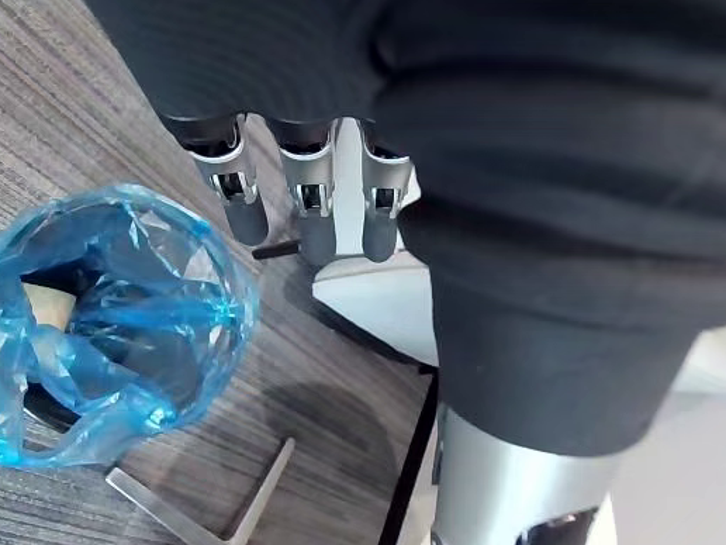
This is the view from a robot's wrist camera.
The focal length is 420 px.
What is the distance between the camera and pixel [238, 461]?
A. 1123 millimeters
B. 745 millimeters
B.
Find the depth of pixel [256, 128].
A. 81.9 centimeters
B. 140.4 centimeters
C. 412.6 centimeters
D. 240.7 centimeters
A.
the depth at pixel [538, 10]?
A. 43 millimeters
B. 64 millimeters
A.
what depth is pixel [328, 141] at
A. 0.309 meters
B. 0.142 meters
B.
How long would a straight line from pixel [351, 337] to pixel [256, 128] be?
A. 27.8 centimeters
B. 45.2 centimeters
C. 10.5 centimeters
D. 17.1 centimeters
B.
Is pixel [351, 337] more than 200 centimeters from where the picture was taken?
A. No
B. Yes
A.
